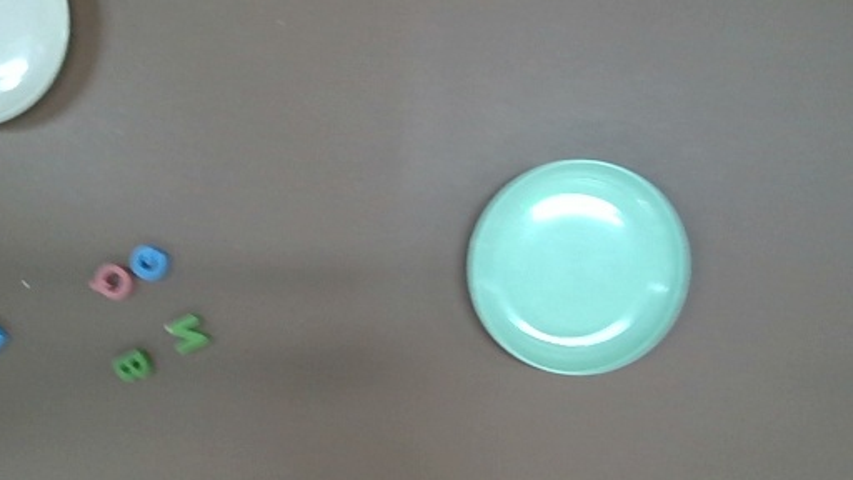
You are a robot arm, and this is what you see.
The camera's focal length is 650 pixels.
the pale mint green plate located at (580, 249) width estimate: 20 centimeters
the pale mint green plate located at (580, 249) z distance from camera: 61 centimeters
